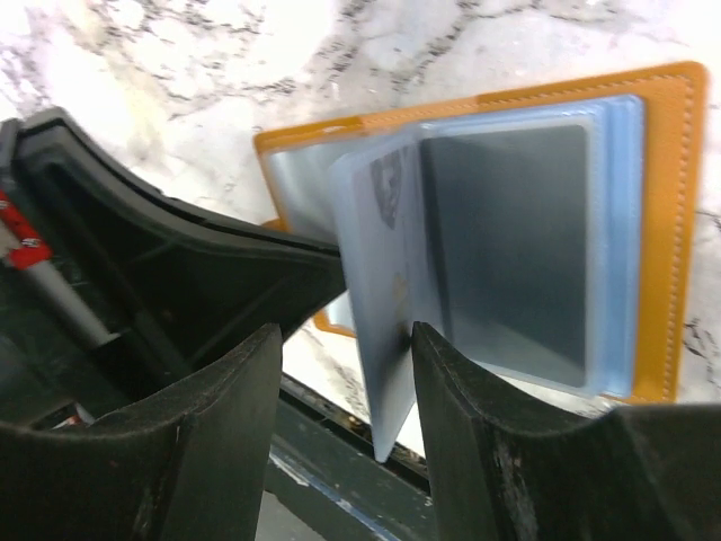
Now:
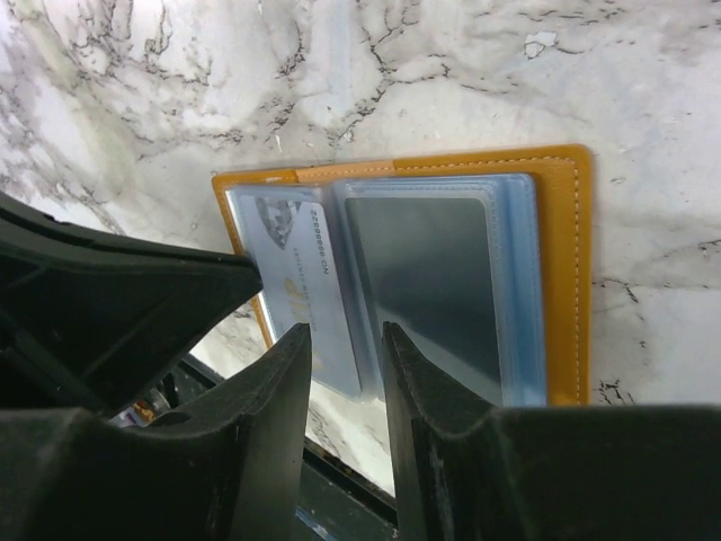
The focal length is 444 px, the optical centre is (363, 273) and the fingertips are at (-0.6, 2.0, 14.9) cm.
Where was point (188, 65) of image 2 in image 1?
[238, 13]
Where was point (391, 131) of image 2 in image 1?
[466, 70]
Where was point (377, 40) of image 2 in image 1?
out of view
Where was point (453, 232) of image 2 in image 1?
[545, 167]
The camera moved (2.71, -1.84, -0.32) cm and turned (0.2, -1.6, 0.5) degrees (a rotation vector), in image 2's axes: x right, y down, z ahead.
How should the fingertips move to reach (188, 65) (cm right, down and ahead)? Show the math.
In image 1: (238, 13)
Lens distortion: small
With the camera's turn undone = (238, 13) rotated by (-0.2, 1.6, -0.5) degrees = (249, 18)
Shift in x = 249 - 188 = 61 px
Pixels from centre = 249 - 363 = -114 px
Depth = (focal length * move right - pixels from centre * move ahead) / shift = (444 * 2.71 - (-114) * (-0.32)) / 61 = (1203.24 - 36.48) / 61 = 1166.76 / 61 = 19.1 cm
Right of the camera = (x - centre x) * depth / focal length = (188 - 363) * 19.1 / 444 = -7.5 cm
Down from the camera = (y - centre y) * depth / focal length = (65 - 273) * 19.1 / 444 = -8.9 cm
Offset = (right, down, depth) - fingertips = (-7.5, -8.9, 19.1) - (-0.6, 2.0, 14.9) = (-6.9, -10.9, 4.2) cm
Between the fingers? no
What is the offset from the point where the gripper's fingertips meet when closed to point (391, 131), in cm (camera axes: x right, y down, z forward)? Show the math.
In image 1: (466, 70)
Lens distortion: small
With the camera's turn undone = (466, 70) rotated by (-0.2, 1.6, -0.5) degrees = (477, 70)
Shift in x = 477 - 391 = 86 px
Pixels from centre = 477 - 363 = 114 px
Depth = (focal length * move right - pixels from centre * move ahead) / shift = (444 * 2.71 - 114 * (-0.32)) / 86 = (1203.24 - (-36.48)) / 86 = 1239.72 / 86 = 14.4 cm
Right of the camera = (x - centre x) * depth / focal length = (391 - 363) * 14.4 / 444 = 0.9 cm
Down from the camera = (y - centre y) * depth / focal length = (131 - 273) * 14.4 / 444 = -4.6 cm
Offset = (right, down, depth) - fingertips = (0.9, -4.6, 14.4) - (-0.6, 2.0, 14.9) = (1.5, -6.6, -0.5) cm
Between the fingers? no
